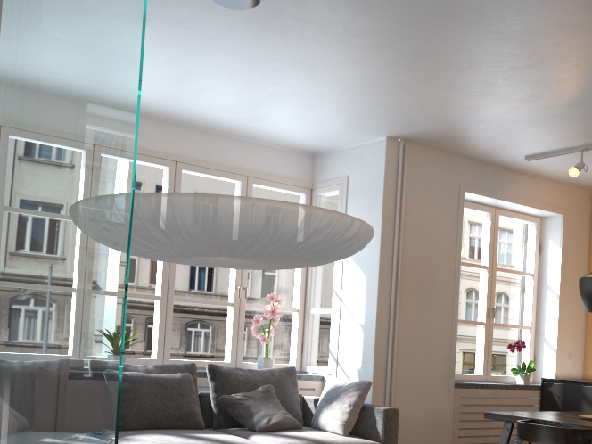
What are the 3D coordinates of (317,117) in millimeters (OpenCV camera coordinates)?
(164, -782, 6104)

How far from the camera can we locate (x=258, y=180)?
22.6ft

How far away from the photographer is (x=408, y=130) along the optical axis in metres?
6.32

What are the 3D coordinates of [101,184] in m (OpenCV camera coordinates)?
(-0.53, -0.10, 2.17)

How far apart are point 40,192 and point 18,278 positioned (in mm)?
327

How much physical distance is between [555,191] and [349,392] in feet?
11.1

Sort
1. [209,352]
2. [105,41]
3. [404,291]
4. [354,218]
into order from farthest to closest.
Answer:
1. [209,352]
2. [404,291]
3. [354,218]
4. [105,41]

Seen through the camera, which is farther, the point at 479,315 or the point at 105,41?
the point at 479,315

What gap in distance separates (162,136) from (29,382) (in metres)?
4.09

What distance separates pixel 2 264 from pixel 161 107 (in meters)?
3.38

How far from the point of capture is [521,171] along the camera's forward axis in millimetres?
7463

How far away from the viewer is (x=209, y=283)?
55.2m

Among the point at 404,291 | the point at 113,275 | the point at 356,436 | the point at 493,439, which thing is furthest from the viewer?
the point at 493,439

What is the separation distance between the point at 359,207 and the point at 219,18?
2647mm

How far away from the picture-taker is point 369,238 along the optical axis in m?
3.78

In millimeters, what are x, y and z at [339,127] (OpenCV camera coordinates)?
(338, -736, 6335)

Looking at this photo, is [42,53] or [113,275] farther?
[42,53]

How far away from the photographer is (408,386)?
6.45 metres

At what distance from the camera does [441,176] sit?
6878 millimetres

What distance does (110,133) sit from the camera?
216 cm

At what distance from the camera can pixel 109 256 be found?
207 centimetres

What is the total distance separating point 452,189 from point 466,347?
149ft

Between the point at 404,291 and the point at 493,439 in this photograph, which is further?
the point at 493,439
